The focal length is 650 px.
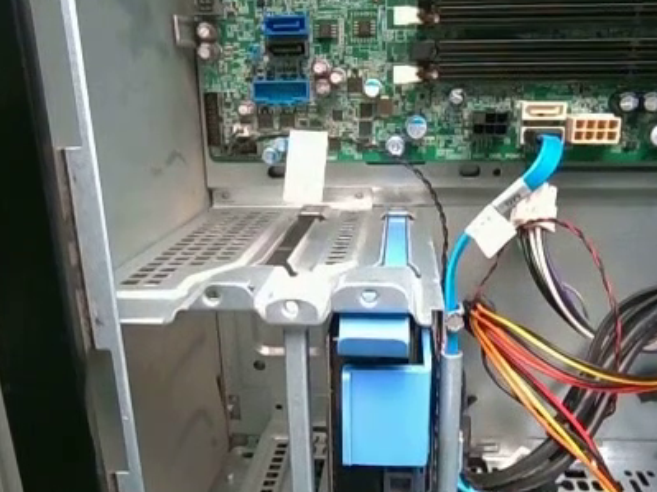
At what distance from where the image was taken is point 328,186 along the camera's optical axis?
29.6 centimetres

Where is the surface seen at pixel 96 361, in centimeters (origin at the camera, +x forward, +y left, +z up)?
(14.8, 5.3, -2.6)

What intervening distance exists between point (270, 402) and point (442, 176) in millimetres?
142

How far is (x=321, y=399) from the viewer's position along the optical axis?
16.2cm

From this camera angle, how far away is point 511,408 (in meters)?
0.319

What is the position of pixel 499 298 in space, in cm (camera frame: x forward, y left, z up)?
(30.1, -8.0, -2.5)

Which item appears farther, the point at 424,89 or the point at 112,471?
the point at 424,89

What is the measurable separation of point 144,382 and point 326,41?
0.498 ft

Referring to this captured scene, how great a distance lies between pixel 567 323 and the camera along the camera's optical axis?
0.979 ft

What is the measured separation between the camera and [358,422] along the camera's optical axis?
15.6cm

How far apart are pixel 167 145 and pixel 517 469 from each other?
7.23 inches

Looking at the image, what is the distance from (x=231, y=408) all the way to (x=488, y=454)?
13.3 cm

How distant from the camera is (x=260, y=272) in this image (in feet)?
0.575

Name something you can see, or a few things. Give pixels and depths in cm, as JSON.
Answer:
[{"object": "disk", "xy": [384, 407], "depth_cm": 15.4}]

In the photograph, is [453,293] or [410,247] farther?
[453,293]

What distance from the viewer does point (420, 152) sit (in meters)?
0.279

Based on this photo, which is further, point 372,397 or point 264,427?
point 264,427

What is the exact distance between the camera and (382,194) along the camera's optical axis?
29.5 cm
